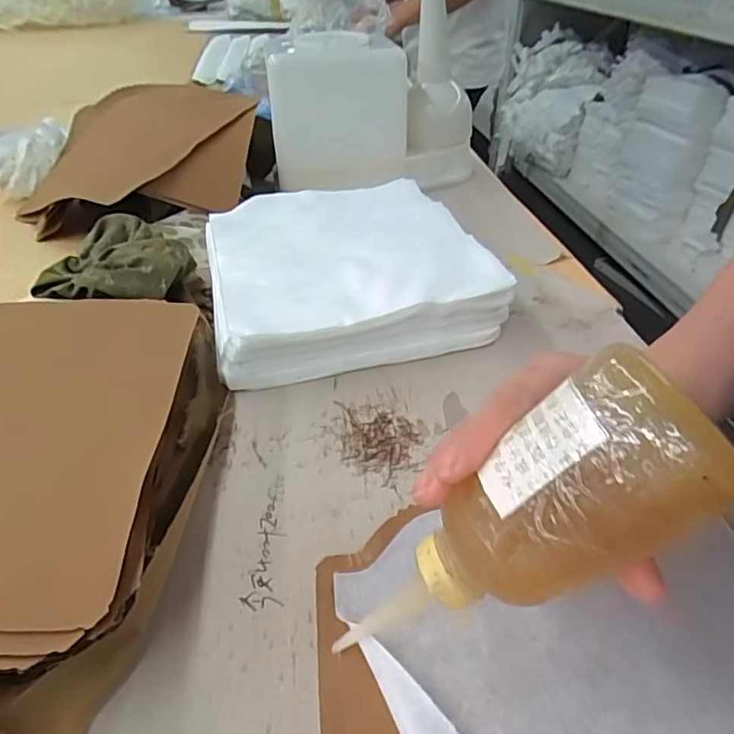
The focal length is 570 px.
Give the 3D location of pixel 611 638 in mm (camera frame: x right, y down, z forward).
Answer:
(108, 120, 255)

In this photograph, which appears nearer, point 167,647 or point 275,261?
point 167,647

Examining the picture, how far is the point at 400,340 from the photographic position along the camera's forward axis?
41.3 cm

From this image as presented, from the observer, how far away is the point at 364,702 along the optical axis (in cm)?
23.7

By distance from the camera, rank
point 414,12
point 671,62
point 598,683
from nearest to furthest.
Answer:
point 598,683 → point 414,12 → point 671,62

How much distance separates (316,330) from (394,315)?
2.20 inches

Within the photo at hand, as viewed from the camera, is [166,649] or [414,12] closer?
[166,649]

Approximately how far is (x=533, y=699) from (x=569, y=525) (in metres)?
0.100

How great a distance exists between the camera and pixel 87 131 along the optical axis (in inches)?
28.74

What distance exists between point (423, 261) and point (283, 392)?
0.152 meters

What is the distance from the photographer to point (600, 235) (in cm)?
213.7

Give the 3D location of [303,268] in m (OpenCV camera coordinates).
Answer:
(-0.050, -0.077, 0.441)

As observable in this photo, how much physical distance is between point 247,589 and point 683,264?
1.845 metres

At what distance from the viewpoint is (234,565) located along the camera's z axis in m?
0.292

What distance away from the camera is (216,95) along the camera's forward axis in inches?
27.37

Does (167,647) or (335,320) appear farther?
(335,320)

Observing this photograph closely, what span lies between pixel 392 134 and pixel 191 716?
714 millimetres

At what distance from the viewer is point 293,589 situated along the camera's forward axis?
282 mm

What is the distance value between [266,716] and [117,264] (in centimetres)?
33.1

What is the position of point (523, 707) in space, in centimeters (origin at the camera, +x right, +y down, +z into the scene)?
(6.4, 14.0, 23.9)

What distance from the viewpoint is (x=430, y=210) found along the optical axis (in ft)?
1.682

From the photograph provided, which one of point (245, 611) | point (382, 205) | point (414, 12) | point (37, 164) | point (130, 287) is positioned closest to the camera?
point (245, 611)

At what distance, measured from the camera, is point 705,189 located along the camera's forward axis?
1704 mm
